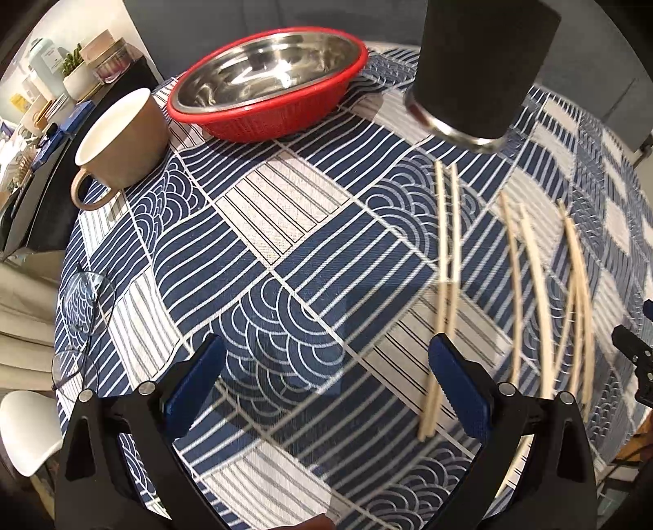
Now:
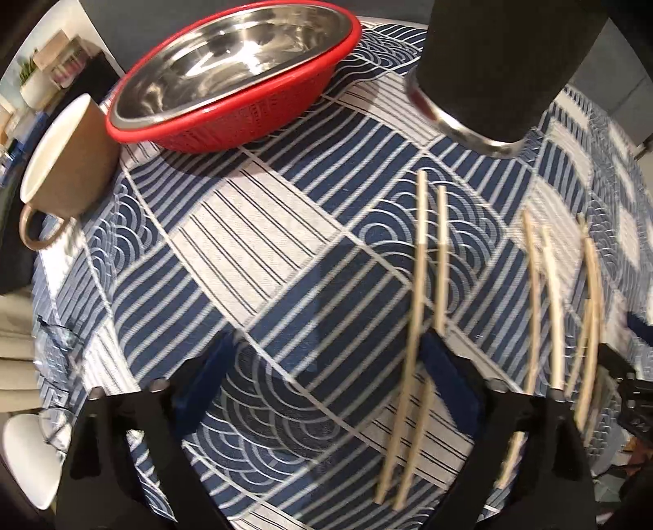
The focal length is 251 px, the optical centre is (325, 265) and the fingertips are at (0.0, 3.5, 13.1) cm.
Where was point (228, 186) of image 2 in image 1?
[265, 167]
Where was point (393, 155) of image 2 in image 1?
[391, 149]
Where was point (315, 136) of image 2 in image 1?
[332, 135]
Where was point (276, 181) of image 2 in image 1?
[302, 164]
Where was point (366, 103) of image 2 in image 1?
[372, 112]
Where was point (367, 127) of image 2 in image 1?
[372, 130]
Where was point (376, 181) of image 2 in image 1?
[378, 166]
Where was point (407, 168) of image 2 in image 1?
[402, 158]
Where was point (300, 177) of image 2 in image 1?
[321, 162]
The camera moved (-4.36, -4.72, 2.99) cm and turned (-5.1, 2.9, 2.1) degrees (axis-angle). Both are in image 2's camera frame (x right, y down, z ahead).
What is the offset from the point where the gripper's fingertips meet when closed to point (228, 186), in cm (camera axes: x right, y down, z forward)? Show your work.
Same point in image 1: (265, 167)
Lens distortion: too large to triangulate
Depth by eye ~ 13.6 cm
Right of the camera ~ -5.8 cm
Down from the camera ~ -4.7 cm
From the fingertips = (right, down, depth) - fingertips = (-5.8, -4.7, 13.6) - (0.0, 3.5, 13.1) = (-5.8, -8.2, 0.5) cm
Between the fingers? no
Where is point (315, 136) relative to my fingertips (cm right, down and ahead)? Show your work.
Same point in image 1: (332, 135)
Lens distortion: too large to triangulate
Depth by eye ~ 14.4 cm
Right of the camera ~ -0.6 cm
Down from the camera ~ -8.2 cm
From the fingertips = (right, down, depth) - fingertips = (-0.6, -8.2, 14.4) - (0.0, 3.5, 13.1) = (-0.6, -11.7, 1.3) cm
Between the fingers? no
